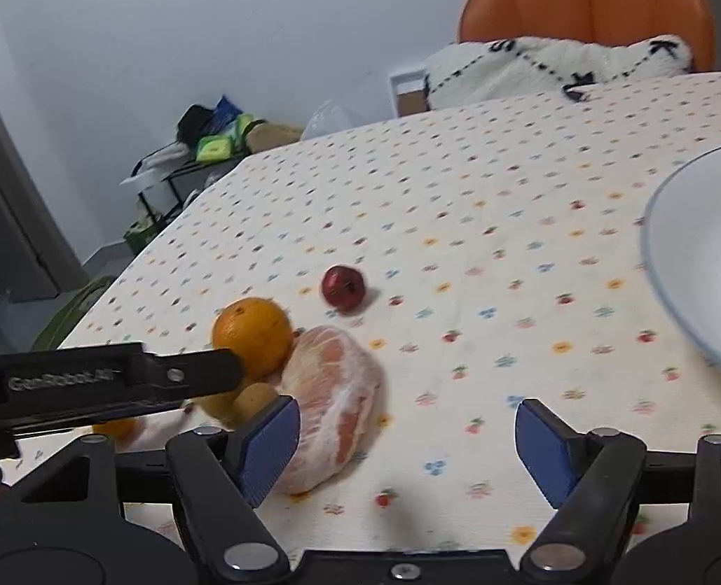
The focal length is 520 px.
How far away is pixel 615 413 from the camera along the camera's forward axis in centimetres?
17.2

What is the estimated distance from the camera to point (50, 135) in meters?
2.248

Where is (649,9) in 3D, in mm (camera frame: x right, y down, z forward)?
(464, -467, 670)

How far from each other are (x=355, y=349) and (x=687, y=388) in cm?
13.8

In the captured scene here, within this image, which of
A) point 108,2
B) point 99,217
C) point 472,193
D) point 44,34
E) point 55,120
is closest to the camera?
point 472,193

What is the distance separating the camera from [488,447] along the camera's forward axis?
183 mm

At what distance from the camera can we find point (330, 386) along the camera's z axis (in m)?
0.211

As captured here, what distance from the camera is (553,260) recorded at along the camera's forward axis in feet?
0.841

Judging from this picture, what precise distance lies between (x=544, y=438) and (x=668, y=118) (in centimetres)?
35.7

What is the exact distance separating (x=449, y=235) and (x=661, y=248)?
144 millimetres

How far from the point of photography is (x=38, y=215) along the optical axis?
2347 millimetres

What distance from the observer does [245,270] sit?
1.205 feet

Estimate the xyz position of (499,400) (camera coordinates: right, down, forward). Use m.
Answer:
(0.054, 0.043, 0.199)

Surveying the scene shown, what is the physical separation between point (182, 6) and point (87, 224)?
53.80 inches

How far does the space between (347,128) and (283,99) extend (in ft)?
1.249

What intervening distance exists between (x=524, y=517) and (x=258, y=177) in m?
0.451

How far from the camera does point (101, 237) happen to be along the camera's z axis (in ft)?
8.500

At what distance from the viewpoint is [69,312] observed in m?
2.378

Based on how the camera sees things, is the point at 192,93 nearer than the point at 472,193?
No

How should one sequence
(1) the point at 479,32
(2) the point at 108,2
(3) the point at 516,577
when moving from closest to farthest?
1. (3) the point at 516,577
2. (1) the point at 479,32
3. (2) the point at 108,2

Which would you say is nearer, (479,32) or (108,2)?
(479,32)

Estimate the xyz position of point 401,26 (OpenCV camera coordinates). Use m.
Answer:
(0.122, -0.875, 1.562)

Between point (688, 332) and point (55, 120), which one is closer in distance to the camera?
point (688, 332)
